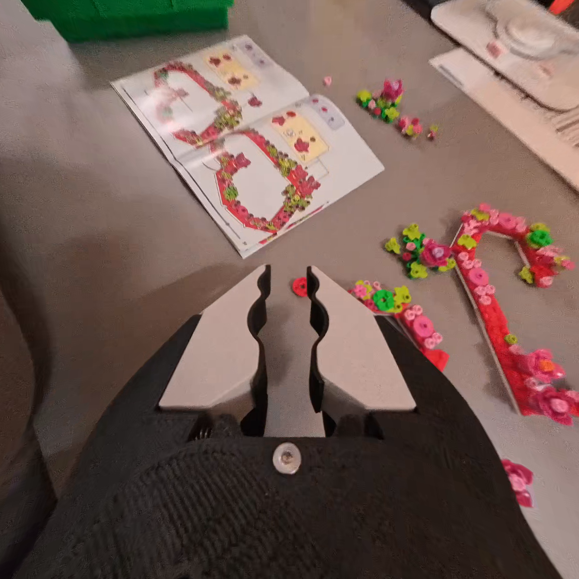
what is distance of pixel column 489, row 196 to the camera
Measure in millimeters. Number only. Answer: 242
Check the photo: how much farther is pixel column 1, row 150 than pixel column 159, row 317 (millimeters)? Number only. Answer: 39
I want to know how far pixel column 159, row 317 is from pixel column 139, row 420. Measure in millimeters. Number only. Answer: 139
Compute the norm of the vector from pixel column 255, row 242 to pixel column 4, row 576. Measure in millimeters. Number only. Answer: 248
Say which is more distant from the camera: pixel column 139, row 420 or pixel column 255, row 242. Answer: pixel column 255, row 242
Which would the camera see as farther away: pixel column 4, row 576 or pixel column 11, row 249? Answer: pixel column 11, row 249
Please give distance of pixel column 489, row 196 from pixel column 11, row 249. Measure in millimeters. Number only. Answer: 430
